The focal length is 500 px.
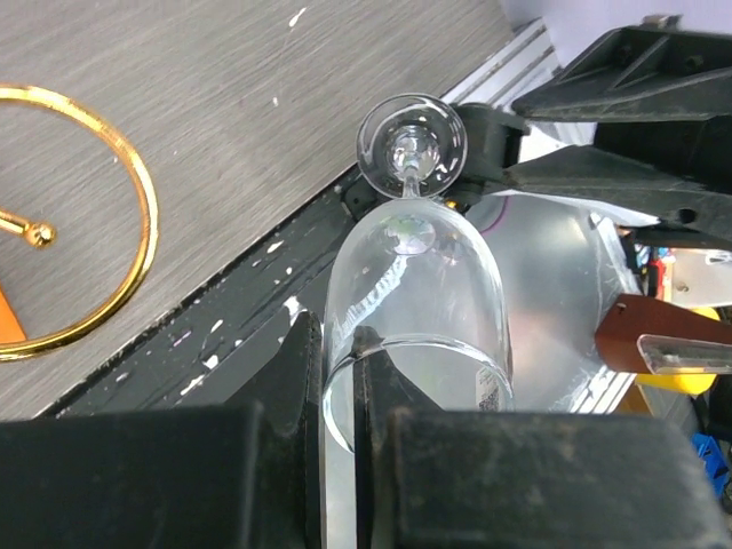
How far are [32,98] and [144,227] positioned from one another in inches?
4.93

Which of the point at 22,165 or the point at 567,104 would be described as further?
the point at 22,165

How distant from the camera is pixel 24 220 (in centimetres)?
36.8

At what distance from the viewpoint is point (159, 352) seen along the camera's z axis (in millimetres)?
432

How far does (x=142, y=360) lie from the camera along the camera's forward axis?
0.425 meters

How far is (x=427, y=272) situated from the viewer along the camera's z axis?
14.7cm

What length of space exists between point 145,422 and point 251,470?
0.047 feet

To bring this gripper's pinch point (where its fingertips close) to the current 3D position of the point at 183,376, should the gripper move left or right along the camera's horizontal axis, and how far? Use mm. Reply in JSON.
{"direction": "left", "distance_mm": 160}

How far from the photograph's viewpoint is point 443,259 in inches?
5.91

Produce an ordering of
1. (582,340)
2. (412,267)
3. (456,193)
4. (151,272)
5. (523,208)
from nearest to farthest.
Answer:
1. (412,267)
2. (151,272)
3. (456,193)
4. (523,208)
5. (582,340)

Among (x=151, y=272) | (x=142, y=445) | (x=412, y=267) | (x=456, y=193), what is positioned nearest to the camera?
(x=142, y=445)

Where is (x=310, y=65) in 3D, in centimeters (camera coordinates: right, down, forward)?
(-5.6, -21.2, 50.0)

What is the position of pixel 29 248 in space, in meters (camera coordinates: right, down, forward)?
(-0.263, -0.020, 0.376)

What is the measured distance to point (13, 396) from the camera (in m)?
0.375

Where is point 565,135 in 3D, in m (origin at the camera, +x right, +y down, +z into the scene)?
(0.196, -0.137, 0.489)

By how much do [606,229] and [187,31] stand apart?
0.665 metres

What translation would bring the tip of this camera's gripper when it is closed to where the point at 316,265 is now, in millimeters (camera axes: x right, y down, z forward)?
(-45, -28, 364)

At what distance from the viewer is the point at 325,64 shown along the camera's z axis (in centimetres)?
50.8

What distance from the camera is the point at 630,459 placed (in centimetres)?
3.3

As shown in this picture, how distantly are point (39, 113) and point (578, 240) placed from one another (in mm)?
691

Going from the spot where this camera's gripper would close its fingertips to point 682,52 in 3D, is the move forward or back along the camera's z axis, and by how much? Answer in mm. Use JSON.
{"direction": "forward", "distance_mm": 64}

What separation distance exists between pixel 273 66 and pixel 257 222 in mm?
153

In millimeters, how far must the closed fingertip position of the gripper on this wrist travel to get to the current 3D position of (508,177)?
119

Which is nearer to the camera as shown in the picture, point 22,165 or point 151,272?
point 22,165

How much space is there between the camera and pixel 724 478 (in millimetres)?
3022

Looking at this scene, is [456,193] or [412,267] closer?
[412,267]

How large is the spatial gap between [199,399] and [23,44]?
0.322 metres
